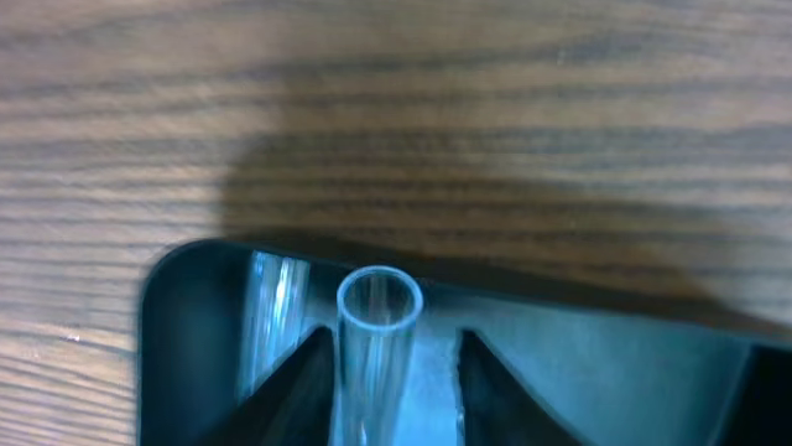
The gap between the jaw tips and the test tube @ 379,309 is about 1.4 inches.
